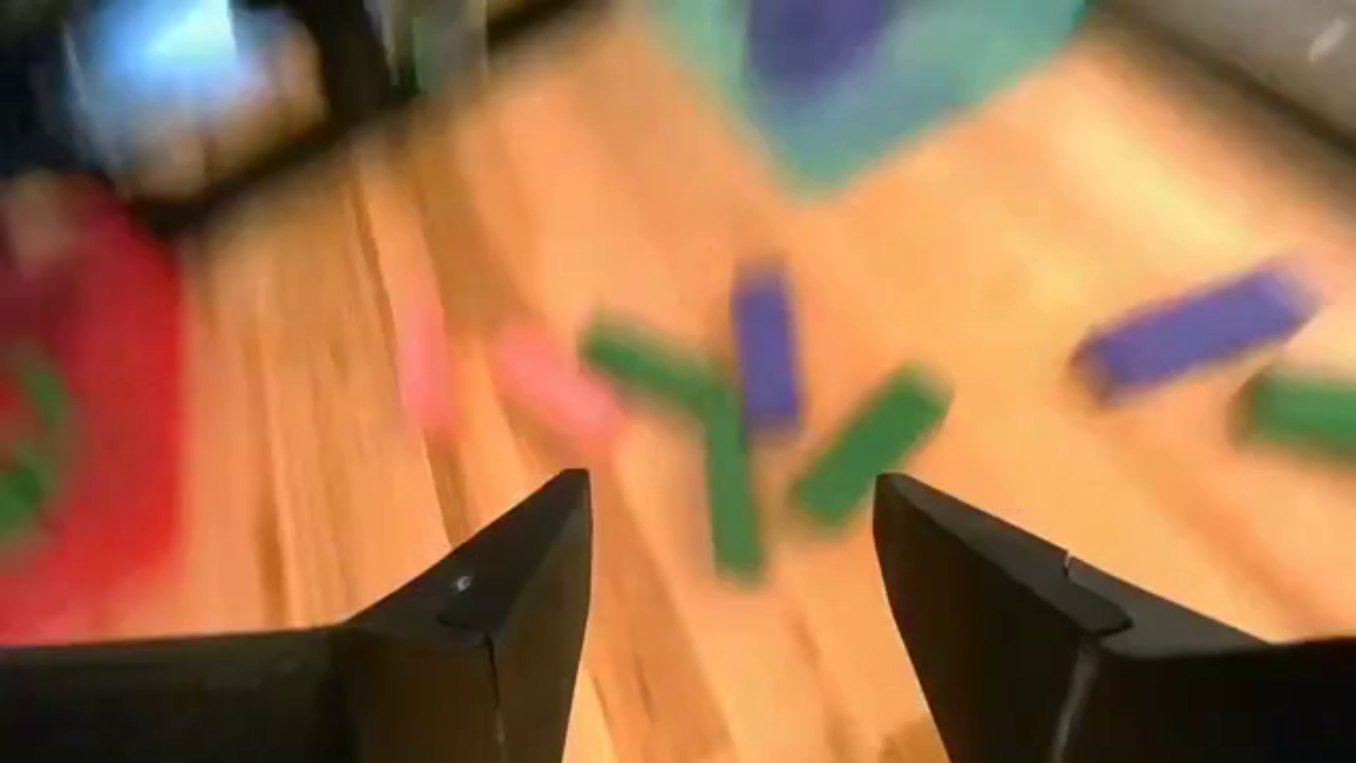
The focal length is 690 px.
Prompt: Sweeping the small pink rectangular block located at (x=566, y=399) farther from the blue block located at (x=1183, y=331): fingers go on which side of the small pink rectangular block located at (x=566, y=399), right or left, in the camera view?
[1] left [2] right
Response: [2] right

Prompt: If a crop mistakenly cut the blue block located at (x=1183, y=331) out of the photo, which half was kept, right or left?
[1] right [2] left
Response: [2] left

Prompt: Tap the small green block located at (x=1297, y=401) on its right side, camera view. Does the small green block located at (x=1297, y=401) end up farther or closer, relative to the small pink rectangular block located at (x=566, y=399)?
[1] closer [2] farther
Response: [1] closer

